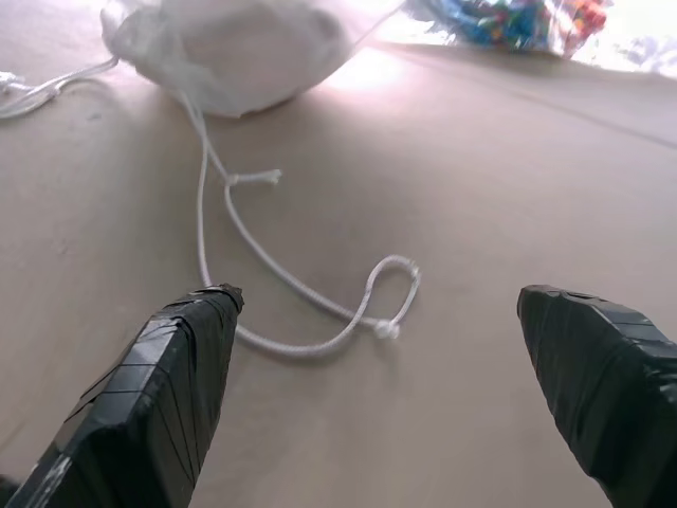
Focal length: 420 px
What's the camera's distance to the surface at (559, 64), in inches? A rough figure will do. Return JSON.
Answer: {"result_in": 15}
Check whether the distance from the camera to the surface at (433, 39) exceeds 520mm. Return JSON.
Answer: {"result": false}
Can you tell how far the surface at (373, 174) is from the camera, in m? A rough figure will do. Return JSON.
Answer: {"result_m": 0.25}
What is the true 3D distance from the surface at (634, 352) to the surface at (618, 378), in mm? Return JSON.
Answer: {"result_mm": 5}
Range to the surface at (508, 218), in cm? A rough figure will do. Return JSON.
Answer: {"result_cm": 23}
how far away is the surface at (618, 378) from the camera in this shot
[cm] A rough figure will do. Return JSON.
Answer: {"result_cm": 7}
